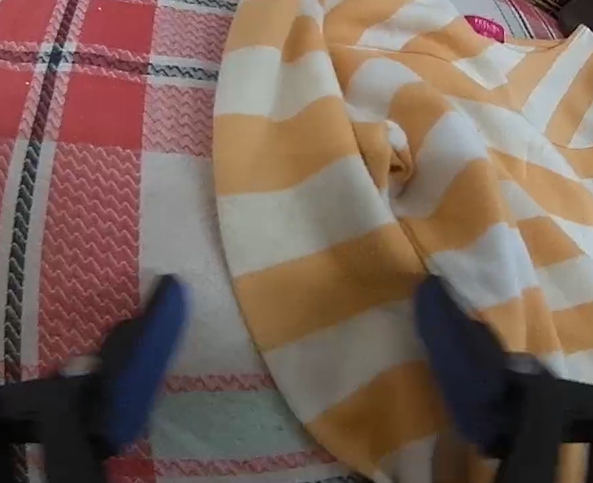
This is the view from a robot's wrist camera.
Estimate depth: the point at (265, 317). 5.0 inches.
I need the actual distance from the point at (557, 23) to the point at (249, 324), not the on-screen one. 18.2 inches.
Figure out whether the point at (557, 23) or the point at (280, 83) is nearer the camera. The point at (280, 83).
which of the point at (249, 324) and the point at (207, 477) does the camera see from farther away The point at (249, 324).
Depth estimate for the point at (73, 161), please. 4.9 inches.
